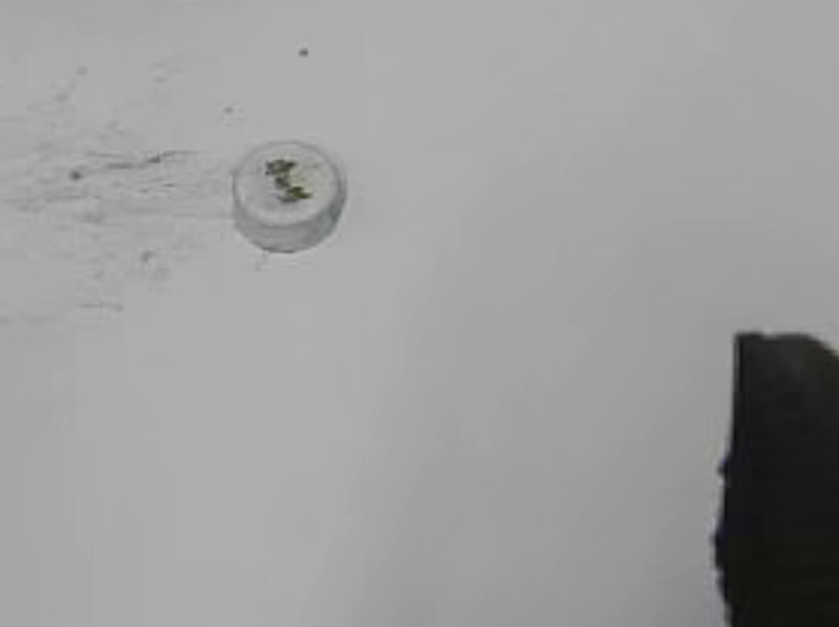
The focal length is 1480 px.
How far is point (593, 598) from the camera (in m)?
0.34
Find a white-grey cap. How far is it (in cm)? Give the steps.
Pixel: (288, 185)
Opposite edges: (233, 197), (345, 197)
Size in the image = 345 - 233 = 112 px
Real size ≈ 3.0 cm
Depth = focal length * real size / size in the image = 1480 * 3.0 / 112 = 39.6 cm
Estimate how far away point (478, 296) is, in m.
0.39
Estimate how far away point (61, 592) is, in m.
0.34
